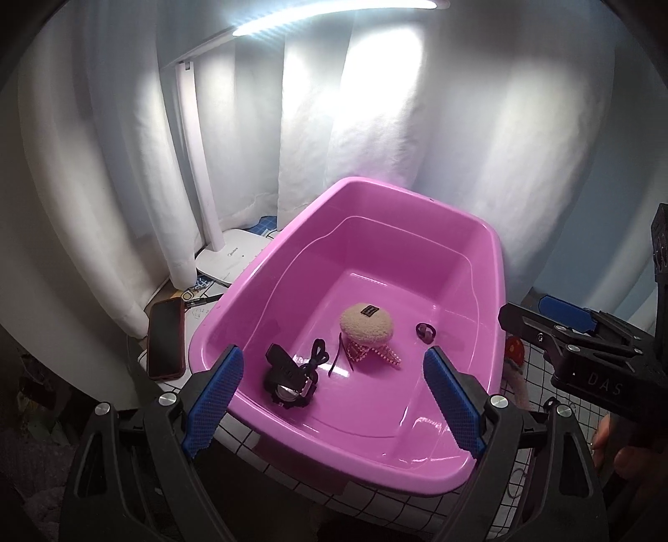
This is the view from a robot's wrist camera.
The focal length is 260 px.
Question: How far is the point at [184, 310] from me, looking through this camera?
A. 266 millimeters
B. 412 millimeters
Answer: B

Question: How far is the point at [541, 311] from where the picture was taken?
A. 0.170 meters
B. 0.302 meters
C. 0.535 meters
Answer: A

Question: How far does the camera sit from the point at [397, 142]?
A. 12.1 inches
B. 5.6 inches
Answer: A

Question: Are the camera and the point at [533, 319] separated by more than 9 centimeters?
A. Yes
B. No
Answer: A

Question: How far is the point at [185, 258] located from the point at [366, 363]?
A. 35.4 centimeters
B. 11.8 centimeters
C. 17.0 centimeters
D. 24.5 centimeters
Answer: A

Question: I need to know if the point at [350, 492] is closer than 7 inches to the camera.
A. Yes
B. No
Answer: B

